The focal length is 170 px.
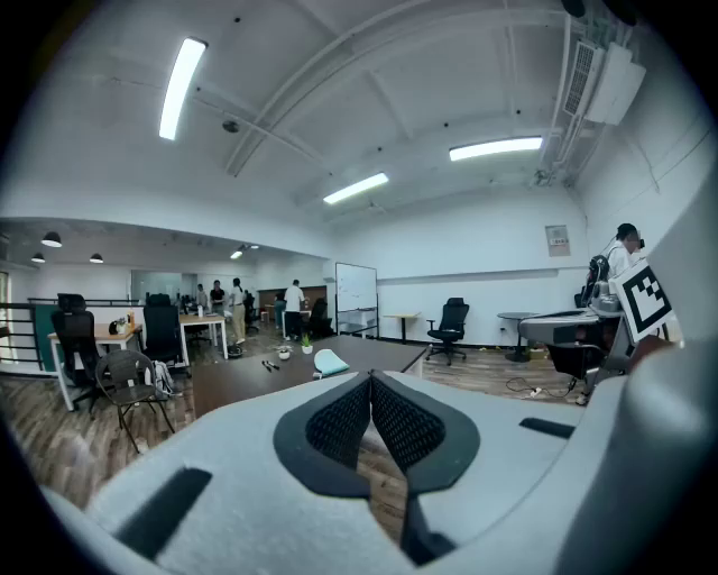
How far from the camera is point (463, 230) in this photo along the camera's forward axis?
9.366ft

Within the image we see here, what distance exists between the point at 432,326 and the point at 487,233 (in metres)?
1.98

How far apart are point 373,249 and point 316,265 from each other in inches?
81.67

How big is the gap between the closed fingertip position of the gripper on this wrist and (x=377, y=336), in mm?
3915

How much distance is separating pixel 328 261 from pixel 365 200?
6.161 ft

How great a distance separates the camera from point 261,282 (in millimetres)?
6249

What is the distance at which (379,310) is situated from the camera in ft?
12.79

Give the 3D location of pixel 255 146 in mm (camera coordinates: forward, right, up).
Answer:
(1872, -1689, 2169)

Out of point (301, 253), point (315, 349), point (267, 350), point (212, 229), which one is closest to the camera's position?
point (315, 349)

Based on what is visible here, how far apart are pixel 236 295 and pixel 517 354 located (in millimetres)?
5827

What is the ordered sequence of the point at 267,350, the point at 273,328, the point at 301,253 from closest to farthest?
1. the point at 267,350
2. the point at 301,253
3. the point at 273,328

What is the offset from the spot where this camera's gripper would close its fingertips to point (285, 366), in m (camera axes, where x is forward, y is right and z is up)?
(0.702, -0.436, -0.370)

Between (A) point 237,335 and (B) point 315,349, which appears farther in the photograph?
(A) point 237,335

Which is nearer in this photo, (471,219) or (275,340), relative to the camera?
(471,219)

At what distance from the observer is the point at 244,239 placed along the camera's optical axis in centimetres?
265.1

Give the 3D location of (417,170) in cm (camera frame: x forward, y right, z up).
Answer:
(256.4, 92.1, 207.4)

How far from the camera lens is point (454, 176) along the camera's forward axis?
2557mm

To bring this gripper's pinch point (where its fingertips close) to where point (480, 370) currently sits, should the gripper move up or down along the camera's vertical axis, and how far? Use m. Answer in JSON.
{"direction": "down", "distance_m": 1.092}

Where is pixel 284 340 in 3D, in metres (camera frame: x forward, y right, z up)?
(3.850, -2.000, -1.310)

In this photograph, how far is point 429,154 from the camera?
7.225 feet

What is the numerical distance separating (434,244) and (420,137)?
6.257ft

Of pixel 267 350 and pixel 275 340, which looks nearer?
pixel 267 350

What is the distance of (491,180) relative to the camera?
2326mm

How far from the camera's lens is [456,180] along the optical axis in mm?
2561

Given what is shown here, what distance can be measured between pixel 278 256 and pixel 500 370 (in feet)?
23.45

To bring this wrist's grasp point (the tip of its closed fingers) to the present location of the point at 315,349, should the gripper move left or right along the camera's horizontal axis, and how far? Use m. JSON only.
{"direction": "left", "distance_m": 0.350}

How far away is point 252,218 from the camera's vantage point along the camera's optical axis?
277.7cm
